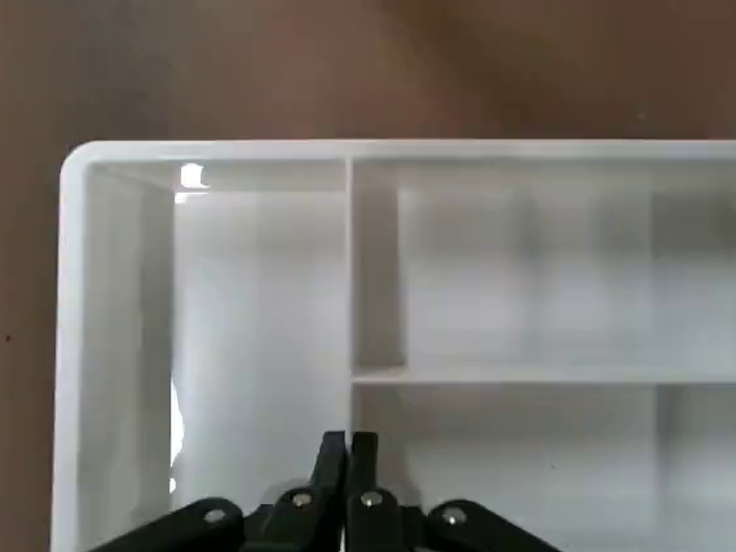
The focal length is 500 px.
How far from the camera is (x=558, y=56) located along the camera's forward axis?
341 millimetres

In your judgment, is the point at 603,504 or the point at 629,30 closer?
the point at 603,504

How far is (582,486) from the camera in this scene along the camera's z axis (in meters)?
0.177

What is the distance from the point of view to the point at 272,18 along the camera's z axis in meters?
0.341

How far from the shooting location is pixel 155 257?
18.8cm

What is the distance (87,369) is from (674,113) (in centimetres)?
37.4

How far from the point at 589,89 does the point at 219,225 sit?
0.275 meters

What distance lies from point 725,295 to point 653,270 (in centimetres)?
2.5

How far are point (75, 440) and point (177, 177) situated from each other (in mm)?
95

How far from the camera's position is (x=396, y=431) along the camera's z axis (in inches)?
7.17

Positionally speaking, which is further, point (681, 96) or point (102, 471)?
point (681, 96)

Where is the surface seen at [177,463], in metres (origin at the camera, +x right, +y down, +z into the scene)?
(-0.071, 0.070, 0.185)

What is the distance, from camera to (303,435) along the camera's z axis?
0.592 ft

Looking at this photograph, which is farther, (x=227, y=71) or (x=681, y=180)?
(x=227, y=71)

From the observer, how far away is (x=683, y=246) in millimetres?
176

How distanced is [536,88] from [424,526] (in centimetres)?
31.2

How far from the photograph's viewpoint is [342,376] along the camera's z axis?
0.180 m

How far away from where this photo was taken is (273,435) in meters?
0.182

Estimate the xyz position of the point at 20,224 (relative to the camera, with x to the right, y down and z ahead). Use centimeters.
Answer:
(-22.0, -3.2, 32.0)

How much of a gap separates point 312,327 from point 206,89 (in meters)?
0.223

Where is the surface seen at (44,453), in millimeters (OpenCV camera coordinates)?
(-196, 107, 301)
